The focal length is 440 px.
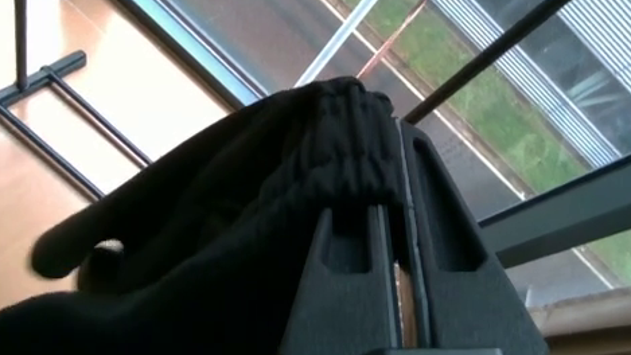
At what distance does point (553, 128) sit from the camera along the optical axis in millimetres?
1046

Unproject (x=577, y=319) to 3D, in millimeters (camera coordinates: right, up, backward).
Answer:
(640, -347, -1028)

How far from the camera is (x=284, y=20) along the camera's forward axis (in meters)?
1.282

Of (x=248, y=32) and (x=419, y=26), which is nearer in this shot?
(x=419, y=26)

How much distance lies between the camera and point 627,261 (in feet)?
3.716

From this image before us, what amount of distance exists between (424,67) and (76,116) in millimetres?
982

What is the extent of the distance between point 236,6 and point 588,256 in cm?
128.2

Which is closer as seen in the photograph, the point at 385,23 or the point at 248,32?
the point at 385,23

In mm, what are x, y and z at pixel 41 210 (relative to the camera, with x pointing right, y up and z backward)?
(-688, -81, -1157)

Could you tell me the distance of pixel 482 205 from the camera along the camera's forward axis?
52.88 inches

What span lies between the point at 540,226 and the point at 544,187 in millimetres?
146

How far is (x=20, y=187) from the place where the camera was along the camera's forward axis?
1158 mm

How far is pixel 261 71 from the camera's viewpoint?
147.3 centimetres

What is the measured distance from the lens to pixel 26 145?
3.937ft

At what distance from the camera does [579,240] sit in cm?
99.7

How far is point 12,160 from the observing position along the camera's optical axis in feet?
3.844

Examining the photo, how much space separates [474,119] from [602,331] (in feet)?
1.972

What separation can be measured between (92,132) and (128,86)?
0.603 feet

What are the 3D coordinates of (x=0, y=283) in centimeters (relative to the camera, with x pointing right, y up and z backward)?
(-71.7, -24.0, -106.5)

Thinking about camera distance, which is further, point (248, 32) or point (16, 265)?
point (248, 32)

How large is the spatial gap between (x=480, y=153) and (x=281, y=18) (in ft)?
2.306
